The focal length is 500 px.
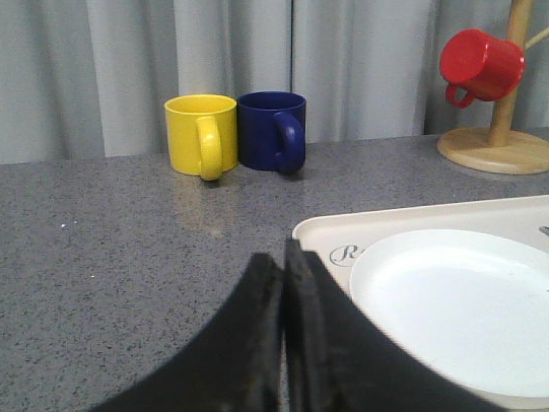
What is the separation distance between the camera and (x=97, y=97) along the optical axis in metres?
0.659

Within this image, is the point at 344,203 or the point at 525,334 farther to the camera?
the point at 344,203

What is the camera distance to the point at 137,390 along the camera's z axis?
0.065 metres

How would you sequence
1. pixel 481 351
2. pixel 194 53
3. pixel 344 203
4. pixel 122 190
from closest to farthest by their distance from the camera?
pixel 481 351 → pixel 344 203 → pixel 122 190 → pixel 194 53

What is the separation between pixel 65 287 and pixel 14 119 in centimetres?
32.5

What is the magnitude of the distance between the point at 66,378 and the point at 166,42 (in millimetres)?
449

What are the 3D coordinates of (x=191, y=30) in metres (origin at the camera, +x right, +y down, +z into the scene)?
(-0.105, -0.220, 0.617)

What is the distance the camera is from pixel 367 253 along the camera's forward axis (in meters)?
0.422

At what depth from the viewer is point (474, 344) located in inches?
13.80

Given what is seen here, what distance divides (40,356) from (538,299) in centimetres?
36.6

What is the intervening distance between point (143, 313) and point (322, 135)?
414 mm

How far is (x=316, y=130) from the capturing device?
70.8 cm

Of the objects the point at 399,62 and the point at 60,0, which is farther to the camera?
the point at 399,62

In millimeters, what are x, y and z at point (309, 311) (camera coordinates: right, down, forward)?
(6, 19, 91)

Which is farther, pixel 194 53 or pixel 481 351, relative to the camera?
pixel 194 53

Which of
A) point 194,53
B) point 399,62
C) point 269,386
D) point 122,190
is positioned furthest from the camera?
point 399,62

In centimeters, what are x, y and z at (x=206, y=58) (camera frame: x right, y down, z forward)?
(-8.8, -19.2, 63.6)

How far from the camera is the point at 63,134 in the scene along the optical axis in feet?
2.236

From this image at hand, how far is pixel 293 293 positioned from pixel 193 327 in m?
0.282

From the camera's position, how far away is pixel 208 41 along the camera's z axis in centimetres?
62.9

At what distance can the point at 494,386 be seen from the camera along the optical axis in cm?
31.8

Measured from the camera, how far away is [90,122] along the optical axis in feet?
2.228

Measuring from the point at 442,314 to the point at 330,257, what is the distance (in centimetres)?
11.0
